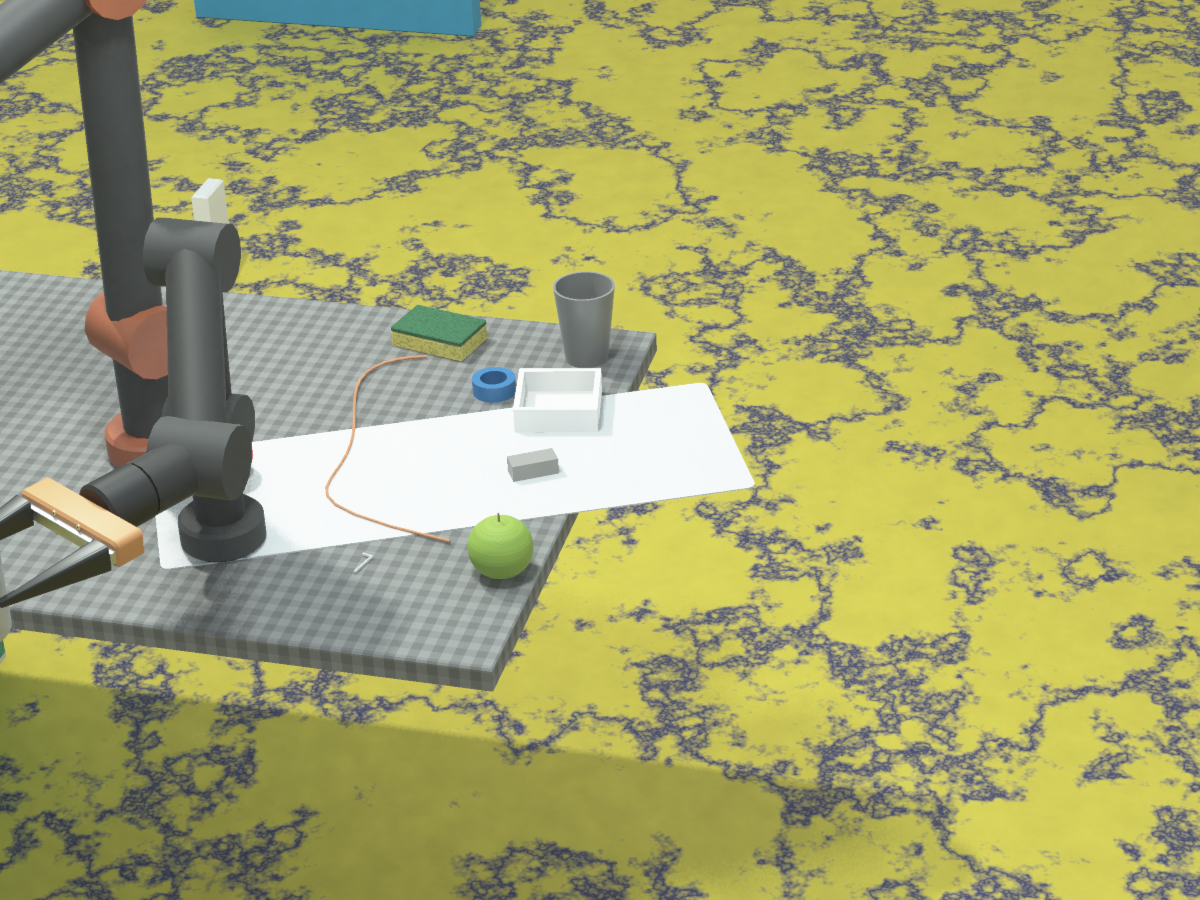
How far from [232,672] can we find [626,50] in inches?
90.35

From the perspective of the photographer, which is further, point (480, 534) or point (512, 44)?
point (512, 44)

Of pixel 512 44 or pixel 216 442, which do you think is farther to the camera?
pixel 512 44

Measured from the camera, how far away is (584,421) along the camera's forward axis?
286.3cm

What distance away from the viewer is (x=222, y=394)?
7.796 ft

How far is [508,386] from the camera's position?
115.52 inches

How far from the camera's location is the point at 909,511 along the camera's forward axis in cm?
388.5

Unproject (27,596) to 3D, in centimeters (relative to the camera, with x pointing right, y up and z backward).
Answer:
(-48.8, -12.5, -215.3)

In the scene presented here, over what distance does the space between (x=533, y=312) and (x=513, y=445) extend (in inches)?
64.48

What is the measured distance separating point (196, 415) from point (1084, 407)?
214.2cm

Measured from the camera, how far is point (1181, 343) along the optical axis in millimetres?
4299

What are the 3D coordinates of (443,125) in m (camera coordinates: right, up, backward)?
(-0.320, 0.664, -5.167)

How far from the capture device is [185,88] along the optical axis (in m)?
5.374

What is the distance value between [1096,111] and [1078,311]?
855 mm

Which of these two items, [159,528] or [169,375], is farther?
[159,528]

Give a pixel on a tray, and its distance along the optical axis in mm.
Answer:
(558, 400), 2927 mm

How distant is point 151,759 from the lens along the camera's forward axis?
342.7 centimetres

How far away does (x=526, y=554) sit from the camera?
8.543ft
